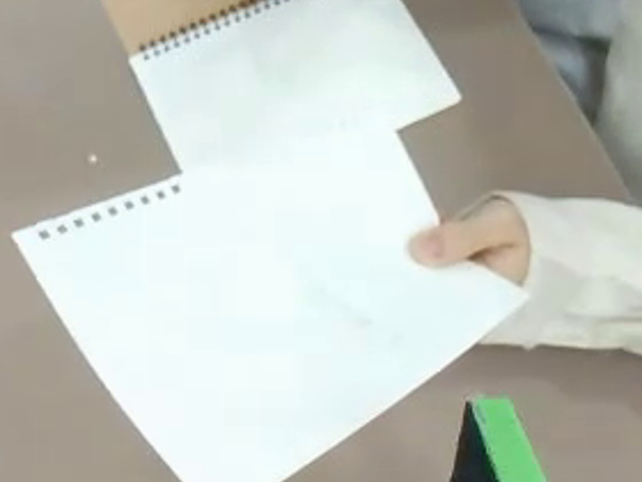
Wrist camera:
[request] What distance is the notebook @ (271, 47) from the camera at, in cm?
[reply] It's roughly 61.2 cm from the lens.
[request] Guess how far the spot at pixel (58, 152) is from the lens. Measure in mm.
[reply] The spot at pixel (58, 152) sits about 584 mm away.
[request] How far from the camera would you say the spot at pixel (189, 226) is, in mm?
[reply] Maybe 570 mm.
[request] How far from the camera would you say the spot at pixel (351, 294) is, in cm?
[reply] That's 55.9 cm.
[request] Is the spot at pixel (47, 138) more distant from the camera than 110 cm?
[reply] no
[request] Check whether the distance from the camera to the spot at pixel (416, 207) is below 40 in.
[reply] yes
